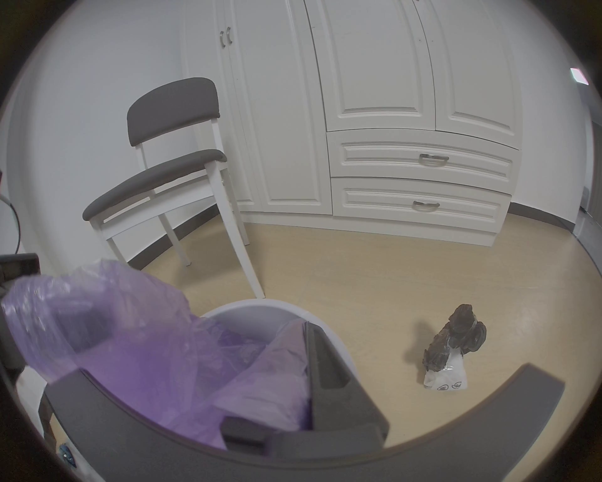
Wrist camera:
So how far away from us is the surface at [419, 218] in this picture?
58.5 centimetres, roughly.
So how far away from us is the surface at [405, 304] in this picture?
40.0 centimetres, roughly.
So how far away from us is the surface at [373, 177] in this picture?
58.0 centimetres, roughly.
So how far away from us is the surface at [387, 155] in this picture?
50.7 centimetres, roughly.
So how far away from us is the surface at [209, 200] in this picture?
119.4 centimetres, roughly.
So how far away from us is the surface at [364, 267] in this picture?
55.8 centimetres, roughly.
